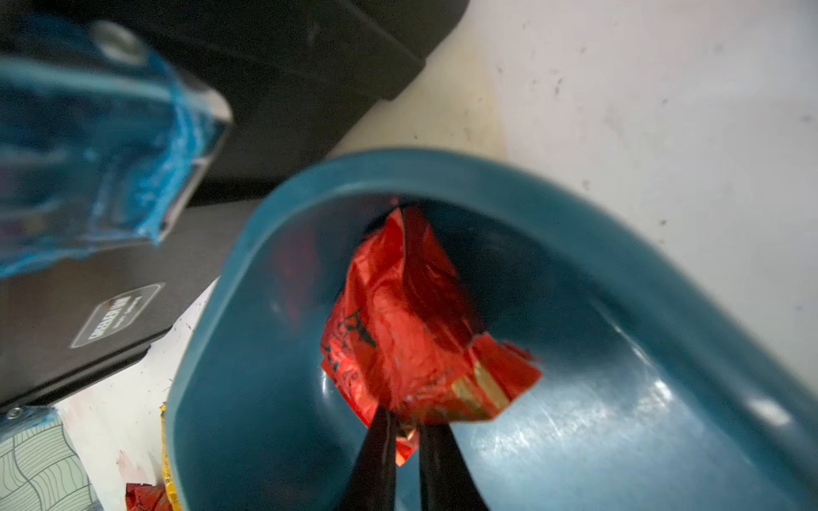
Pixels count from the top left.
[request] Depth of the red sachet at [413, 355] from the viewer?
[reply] 7.5 centimeters, roughly.
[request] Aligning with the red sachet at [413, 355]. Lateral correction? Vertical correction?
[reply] 0.2 centimeters right and 3.1 centimeters up to line up with the red sachet at [413, 355].
